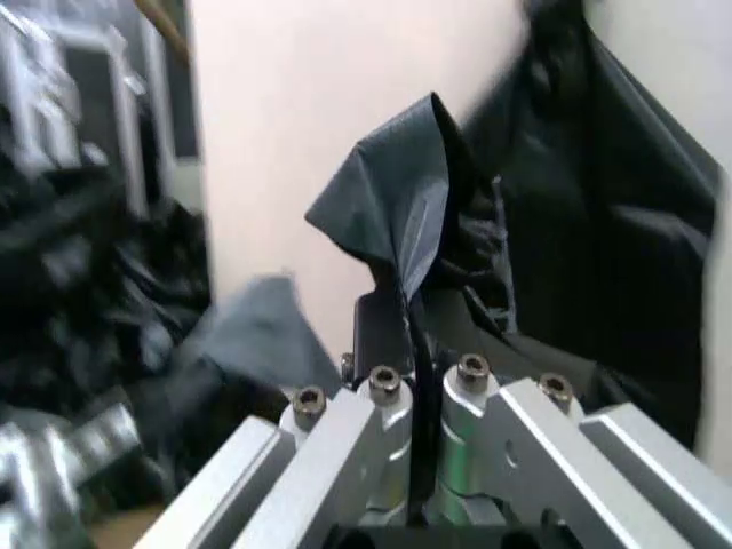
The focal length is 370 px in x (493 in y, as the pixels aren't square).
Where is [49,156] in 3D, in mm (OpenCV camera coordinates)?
(-734, -212, 878)

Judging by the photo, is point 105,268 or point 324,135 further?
point 105,268

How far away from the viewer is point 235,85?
2.080ft

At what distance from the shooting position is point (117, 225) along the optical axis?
2.501ft

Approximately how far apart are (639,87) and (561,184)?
80 millimetres

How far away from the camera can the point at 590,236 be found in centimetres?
33.0

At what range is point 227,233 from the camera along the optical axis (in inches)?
27.57

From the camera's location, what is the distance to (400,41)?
0.461 meters

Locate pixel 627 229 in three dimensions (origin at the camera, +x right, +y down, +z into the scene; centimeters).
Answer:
(22.2, -2.9, 30.5)

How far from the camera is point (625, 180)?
0.305 meters

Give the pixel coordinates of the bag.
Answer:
[395,200]

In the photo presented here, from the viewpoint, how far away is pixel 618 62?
31.7 centimetres

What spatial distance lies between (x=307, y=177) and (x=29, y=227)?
0.489 m

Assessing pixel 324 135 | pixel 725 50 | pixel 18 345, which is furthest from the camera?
pixel 18 345

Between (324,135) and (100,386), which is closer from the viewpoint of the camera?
(324,135)

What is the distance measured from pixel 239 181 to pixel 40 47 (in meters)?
0.606

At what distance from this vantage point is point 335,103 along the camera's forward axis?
52.7cm

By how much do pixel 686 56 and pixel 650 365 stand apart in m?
0.202
